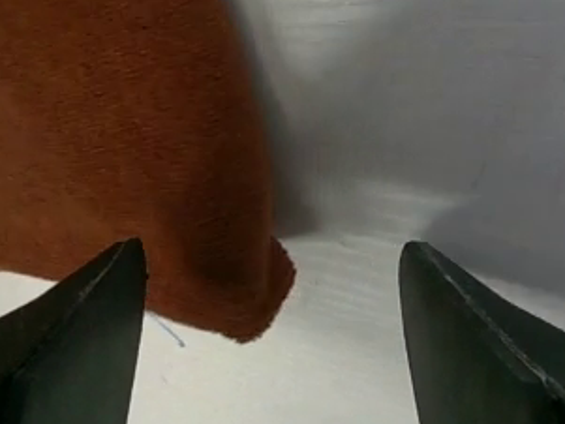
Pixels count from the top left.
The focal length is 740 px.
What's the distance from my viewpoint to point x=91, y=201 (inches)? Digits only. 7.2
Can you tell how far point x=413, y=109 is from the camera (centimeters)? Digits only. 13.6
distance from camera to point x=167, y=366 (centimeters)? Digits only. 24.0
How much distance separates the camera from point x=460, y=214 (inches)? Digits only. 5.7
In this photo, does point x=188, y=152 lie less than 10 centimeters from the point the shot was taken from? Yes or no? No
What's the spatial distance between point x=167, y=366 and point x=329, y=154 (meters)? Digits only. 0.116
